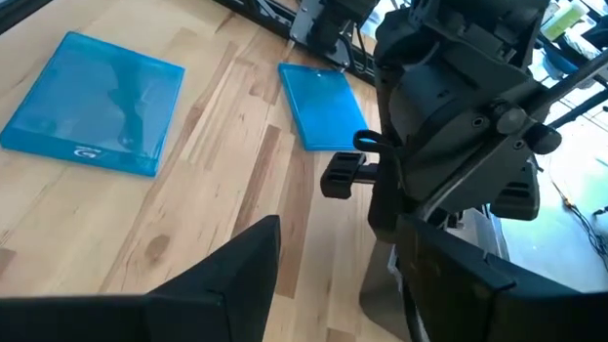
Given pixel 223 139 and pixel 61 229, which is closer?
pixel 61 229

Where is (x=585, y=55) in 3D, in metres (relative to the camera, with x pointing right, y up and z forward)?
(1.814, 0.747, 1.974)

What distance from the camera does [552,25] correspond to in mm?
1830

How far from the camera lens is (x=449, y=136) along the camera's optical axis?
156 millimetres

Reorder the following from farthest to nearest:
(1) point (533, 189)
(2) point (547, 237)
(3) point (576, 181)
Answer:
(3) point (576, 181) > (2) point (547, 237) > (1) point (533, 189)

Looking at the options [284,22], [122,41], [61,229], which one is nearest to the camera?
[61,229]

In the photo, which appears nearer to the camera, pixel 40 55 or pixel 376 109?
pixel 40 55

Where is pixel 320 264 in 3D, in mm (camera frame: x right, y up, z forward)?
(21, -113, 383)

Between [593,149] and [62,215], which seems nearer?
[62,215]

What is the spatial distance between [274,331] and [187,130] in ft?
0.841

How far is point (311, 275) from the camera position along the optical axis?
370 mm

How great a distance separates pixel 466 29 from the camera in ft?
0.616

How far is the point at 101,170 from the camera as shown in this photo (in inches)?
13.02

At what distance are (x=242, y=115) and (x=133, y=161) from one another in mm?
161

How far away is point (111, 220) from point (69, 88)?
162 mm

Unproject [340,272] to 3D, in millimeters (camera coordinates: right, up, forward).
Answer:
(45, -125, 388)

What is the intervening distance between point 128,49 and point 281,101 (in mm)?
218

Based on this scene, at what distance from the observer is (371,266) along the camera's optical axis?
0.405 meters

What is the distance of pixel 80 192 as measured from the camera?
0.311m

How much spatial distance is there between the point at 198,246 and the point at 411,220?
0.924 ft

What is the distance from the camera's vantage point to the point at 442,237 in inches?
3.28

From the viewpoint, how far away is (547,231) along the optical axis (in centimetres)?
218.8

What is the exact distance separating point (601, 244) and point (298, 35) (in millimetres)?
3090
